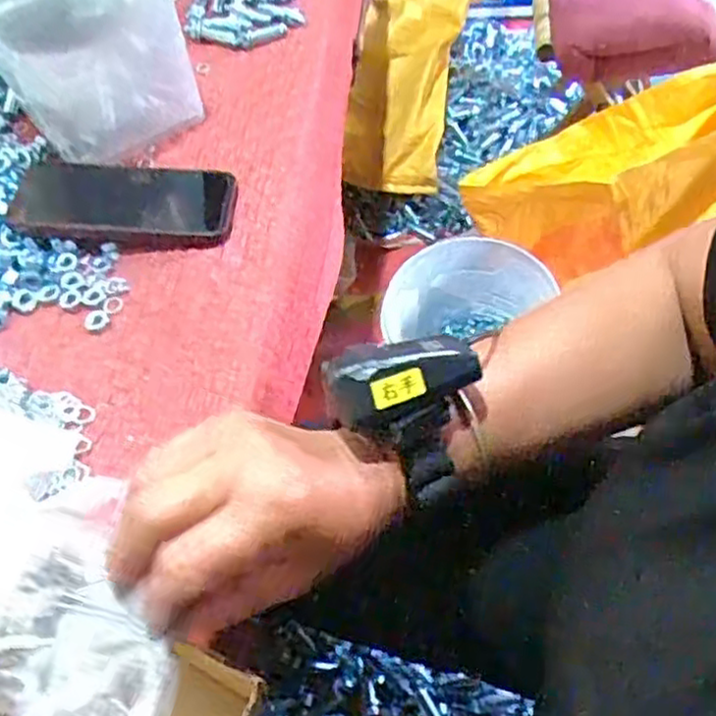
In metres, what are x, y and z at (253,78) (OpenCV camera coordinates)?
(-0.098, -0.266, 0.689)

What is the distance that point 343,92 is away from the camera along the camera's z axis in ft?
2.644

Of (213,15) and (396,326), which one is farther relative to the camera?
(396,326)

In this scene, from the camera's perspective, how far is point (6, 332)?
0.561 m

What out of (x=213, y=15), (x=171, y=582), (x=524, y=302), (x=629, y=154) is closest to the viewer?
(x=171, y=582)

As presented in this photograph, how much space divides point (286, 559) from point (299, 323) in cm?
32.0

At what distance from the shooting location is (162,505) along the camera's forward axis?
29.1cm

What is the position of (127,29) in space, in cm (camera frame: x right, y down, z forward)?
(-18.5, -26.4, 59.1)

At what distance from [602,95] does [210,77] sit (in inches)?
25.74

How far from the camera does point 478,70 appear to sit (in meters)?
1.191

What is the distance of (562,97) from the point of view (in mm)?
1169

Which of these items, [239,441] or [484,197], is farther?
[484,197]

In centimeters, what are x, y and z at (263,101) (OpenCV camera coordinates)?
(-8.5, -23.3, 65.9)

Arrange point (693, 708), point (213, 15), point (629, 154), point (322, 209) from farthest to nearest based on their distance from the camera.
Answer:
point (629, 154), point (213, 15), point (322, 209), point (693, 708)

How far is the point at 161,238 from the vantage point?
58.7 centimetres

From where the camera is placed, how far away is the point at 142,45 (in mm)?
606

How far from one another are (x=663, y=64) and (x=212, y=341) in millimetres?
681

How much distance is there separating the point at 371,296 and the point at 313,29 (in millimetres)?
448

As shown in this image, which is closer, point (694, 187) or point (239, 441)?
point (239, 441)

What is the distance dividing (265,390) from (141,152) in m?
0.267

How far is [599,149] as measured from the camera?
0.836 m

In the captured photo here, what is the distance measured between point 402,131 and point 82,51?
0.614 m

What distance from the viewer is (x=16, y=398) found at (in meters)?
0.510
